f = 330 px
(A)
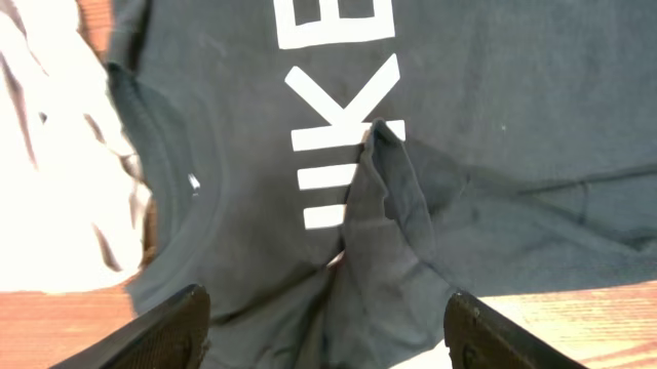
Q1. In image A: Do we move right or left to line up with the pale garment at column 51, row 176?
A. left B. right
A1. A

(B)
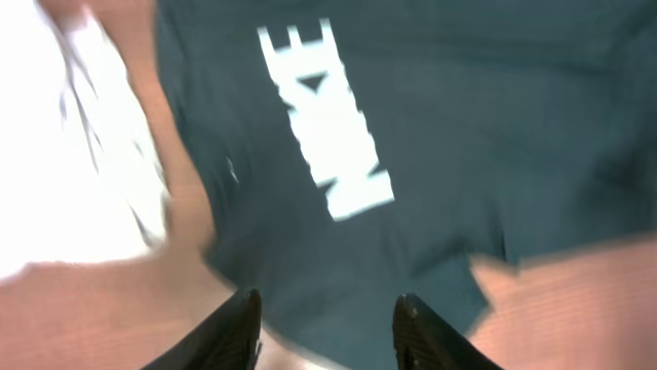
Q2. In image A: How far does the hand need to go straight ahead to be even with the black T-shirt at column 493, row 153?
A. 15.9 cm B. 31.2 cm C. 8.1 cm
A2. A

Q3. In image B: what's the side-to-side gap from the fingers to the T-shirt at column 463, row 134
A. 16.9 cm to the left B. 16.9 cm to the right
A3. B

